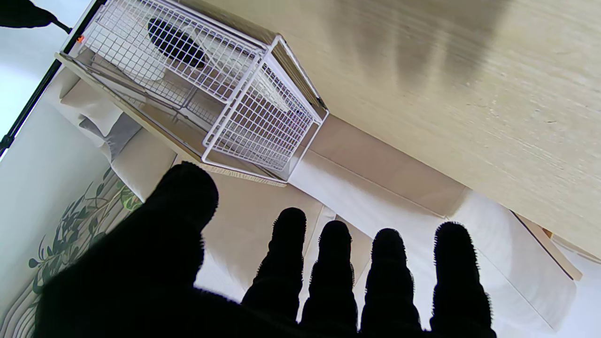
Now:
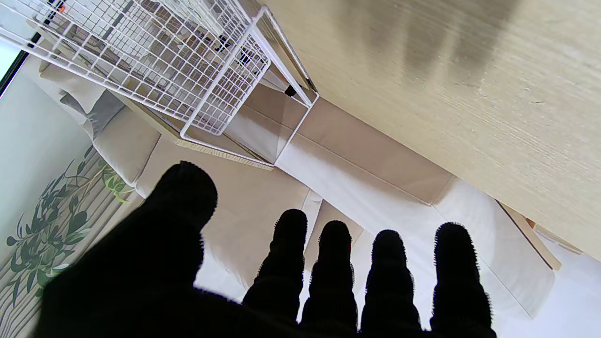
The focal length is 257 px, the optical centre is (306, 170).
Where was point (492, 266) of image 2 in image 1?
[510, 278]
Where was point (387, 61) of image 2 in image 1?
[399, 84]
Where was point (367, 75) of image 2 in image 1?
[379, 96]
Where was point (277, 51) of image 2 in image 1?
[289, 73]
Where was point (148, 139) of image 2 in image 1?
[165, 160]
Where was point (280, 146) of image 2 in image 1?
[292, 163]
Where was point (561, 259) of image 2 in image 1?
[581, 269]
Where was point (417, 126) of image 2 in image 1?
[429, 141]
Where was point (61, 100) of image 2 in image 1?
[80, 124]
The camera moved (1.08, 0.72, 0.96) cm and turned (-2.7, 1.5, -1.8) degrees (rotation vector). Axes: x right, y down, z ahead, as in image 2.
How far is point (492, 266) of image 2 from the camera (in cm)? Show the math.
Same point in image 1: (510, 278)
Lens distortion: small
With the camera's turn undone = (510, 278) rotated by (2.7, -1.5, 1.8) degrees = (492, 268)
Disparity in y = 268 - 266 = 2 px, too small to triangulate
Estimated depth ≈ 43.2 cm
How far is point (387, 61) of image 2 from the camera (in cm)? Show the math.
Same point in image 1: (399, 84)
Lens distortion: small
With the camera's turn undone = (399, 84) rotated by (2.7, -1.5, 1.8) degrees = (396, 74)
Disparity in y = 74 - 61 = 13 px
Pixels from centre = 74 - 170 = -96 px
Depth = (focal length × move down - pixels from centre × move ahead) / disparity = (257 × 0.72 - (-96) × 0.96) / 13 = (185.04 - (-92.16)) / 13 = 277.2 / 13 = 21.3 cm
